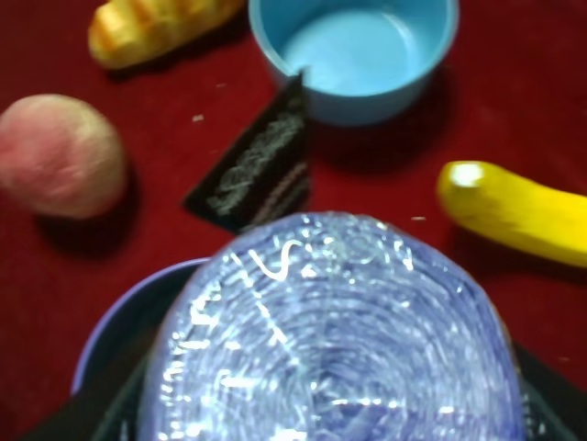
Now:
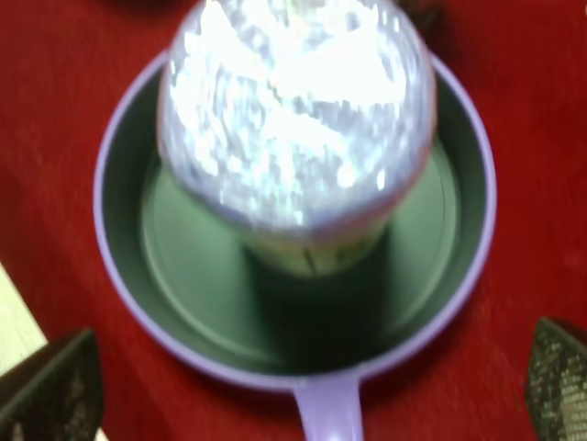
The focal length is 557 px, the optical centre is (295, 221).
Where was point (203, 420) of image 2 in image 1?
out of view
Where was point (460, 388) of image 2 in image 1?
out of view
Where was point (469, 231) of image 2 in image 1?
hidden
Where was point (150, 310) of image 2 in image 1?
out of view
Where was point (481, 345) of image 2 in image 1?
out of view
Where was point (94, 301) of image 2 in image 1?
out of view
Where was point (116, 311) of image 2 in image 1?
out of view
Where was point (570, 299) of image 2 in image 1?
out of view
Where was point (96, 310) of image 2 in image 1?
out of view
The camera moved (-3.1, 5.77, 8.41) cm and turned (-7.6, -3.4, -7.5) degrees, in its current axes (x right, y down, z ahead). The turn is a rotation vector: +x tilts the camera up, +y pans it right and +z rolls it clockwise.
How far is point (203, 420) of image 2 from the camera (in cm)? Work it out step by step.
In image 1: out of view, so can't triangulate
Depth ~ 22.9 cm
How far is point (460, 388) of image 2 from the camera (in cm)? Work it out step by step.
In image 1: out of view, so can't triangulate
Depth ~ 22.5 cm
